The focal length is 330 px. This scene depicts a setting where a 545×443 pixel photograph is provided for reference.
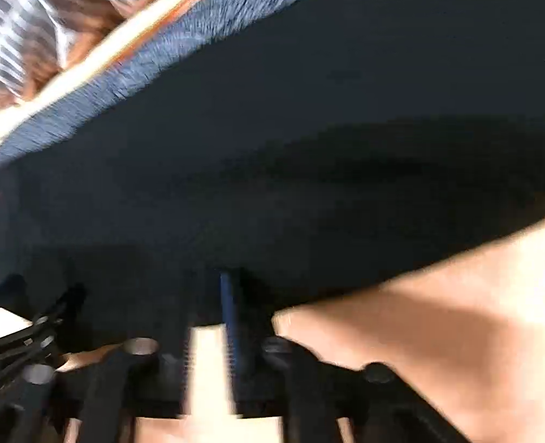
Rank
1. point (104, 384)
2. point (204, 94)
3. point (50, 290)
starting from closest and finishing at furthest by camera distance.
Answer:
1. point (104, 384)
2. point (204, 94)
3. point (50, 290)

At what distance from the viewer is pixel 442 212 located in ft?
0.46

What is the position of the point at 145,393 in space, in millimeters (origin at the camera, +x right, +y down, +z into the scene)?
(-29, 43, 69)

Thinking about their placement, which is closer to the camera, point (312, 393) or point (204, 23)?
point (312, 393)

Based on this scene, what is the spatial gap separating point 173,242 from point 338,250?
9.2 cm

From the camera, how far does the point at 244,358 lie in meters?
0.08

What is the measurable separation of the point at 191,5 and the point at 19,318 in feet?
1.06

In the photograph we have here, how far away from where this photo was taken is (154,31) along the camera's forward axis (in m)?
0.20

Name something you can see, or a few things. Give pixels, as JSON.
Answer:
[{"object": "pants", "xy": [322, 130]}]

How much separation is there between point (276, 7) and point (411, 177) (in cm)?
12.1

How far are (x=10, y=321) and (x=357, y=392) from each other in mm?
333

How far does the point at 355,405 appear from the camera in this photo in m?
0.07

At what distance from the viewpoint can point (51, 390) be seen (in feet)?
0.19

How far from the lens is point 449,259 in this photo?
0.14m

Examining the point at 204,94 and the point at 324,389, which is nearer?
the point at 324,389

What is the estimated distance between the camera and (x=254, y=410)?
7.2cm

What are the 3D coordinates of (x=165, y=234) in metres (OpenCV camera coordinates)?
(-0.062, 0.008, 0.188)

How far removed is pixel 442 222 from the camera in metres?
0.14
